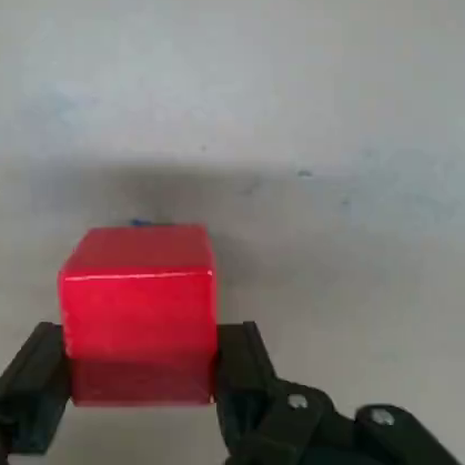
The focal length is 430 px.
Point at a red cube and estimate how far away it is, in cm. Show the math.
Pixel: (135, 284)
Edges: (62, 318), (215, 313)
Size in pixels = √((215 - 62)² + (318 - 313)²) = 153 px
True size ≈ 4.3 cm
Distance = focal length × true size / size in pixels = 430 × 4.3 / 153 = 12.1 cm
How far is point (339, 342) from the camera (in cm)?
27.4
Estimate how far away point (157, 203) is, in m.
0.257
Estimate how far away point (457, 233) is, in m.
0.264
